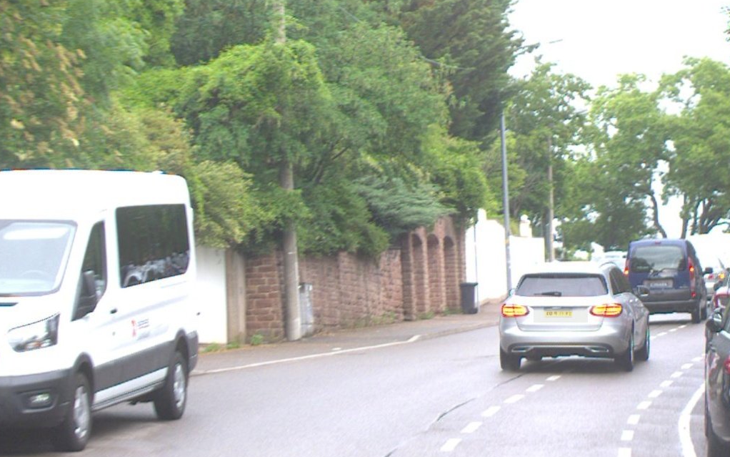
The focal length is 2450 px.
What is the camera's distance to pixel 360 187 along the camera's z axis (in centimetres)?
5277

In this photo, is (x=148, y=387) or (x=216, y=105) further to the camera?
(x=216, y=105)

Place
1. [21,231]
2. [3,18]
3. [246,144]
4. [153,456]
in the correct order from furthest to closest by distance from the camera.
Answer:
[246,144], [3,18], [21,231], [153,456]

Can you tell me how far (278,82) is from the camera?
48516 millimetres

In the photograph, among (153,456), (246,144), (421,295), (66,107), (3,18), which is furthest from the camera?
(421,295)

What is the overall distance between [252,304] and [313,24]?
21.3ft

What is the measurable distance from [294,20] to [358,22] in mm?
5502

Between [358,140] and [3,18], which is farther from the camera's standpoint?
[358,140]

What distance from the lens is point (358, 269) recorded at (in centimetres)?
5469

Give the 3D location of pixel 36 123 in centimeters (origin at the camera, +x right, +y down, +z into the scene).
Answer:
(-385, -122, 2867)

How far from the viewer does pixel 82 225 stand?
21672mm

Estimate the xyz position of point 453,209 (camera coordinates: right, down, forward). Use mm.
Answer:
(2238, -459, 61768)

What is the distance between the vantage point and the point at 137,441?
2193 cm

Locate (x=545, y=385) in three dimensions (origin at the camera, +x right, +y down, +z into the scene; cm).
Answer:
(215, 186, 2915)

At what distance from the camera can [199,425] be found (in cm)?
2378

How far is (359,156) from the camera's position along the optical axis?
53.2 meters

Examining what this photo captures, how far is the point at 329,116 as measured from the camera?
49820mm

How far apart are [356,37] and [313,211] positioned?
239 inches

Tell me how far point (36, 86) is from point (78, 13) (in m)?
2.17

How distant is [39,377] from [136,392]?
2.06 meters

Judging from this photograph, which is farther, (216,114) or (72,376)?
(216,114)

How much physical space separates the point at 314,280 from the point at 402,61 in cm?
664

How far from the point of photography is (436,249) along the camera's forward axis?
66211 millimetres
